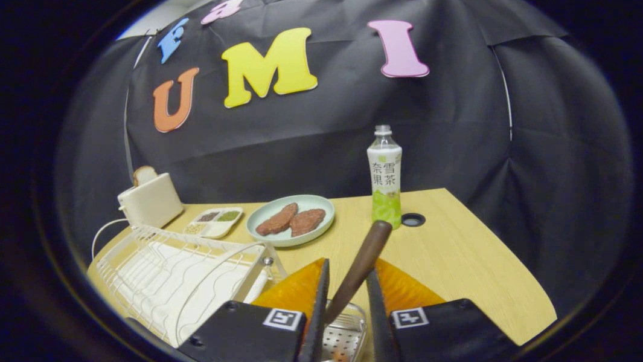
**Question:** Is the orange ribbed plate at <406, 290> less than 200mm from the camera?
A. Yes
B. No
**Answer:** A

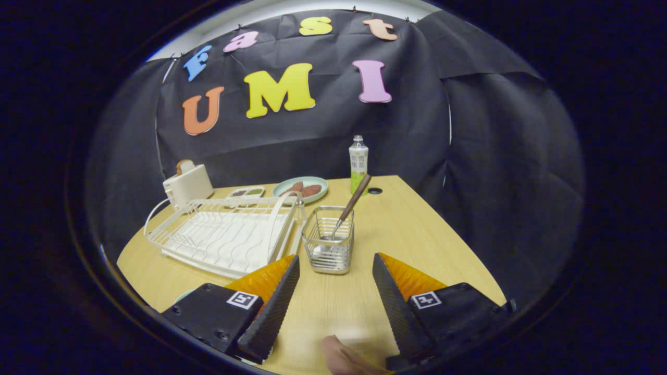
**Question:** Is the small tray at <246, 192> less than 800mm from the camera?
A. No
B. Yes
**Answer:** B

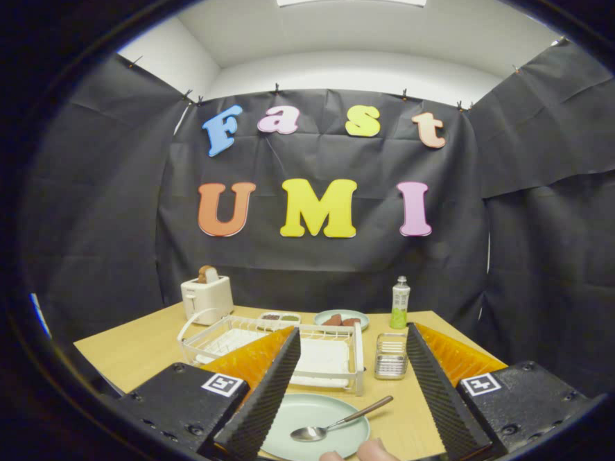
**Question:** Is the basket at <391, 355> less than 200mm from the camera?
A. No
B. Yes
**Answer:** A

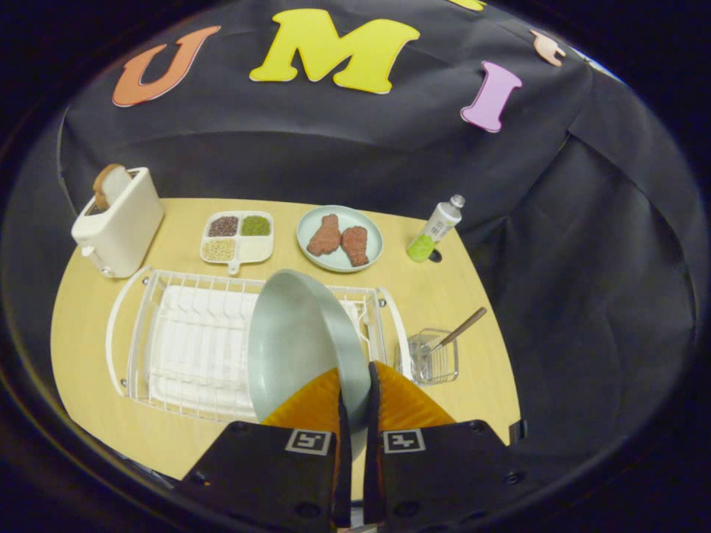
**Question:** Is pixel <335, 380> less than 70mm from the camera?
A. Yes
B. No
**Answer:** B

